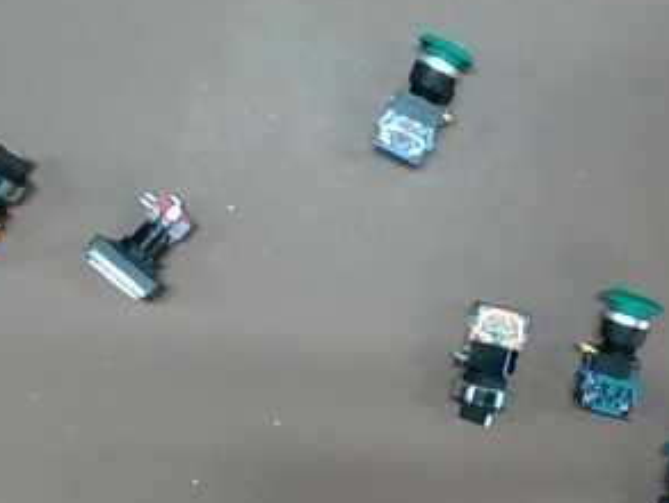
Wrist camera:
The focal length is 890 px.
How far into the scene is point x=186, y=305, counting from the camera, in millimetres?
589 mm
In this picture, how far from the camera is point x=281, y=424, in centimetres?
58.8 cm
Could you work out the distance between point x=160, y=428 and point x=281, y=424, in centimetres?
8.1 cm
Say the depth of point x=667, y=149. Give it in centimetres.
56.9 cm
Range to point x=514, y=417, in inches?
22.8 in
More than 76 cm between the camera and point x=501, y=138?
no
